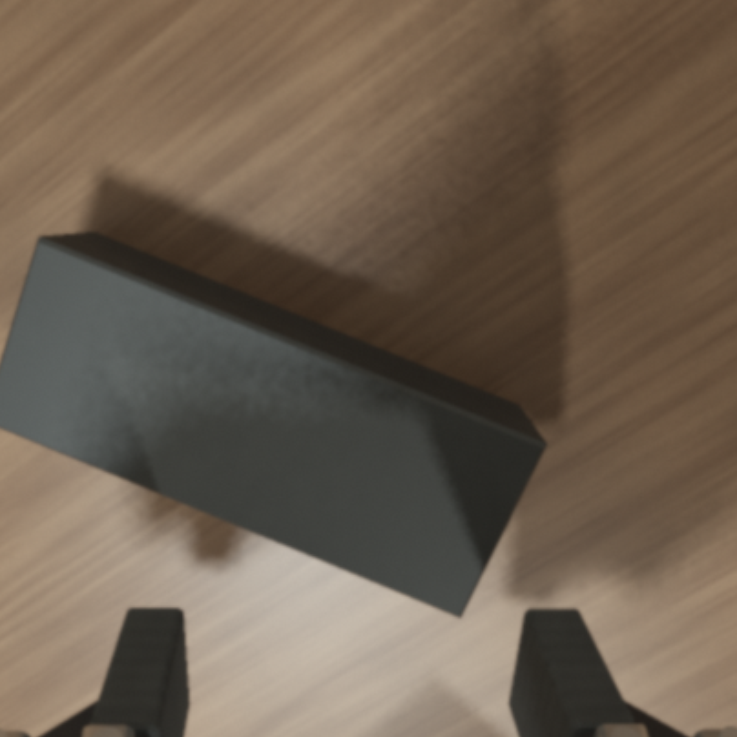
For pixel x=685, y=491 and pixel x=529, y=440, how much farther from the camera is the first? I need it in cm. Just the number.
2.7
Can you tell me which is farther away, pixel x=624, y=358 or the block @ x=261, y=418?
pixel x=624, y=358
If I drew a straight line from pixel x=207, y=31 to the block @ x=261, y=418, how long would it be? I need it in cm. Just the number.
7.2
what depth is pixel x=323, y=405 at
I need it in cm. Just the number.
11.2
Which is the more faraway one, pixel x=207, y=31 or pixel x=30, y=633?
pixel x=30, y=633
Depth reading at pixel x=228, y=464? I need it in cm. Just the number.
11.4
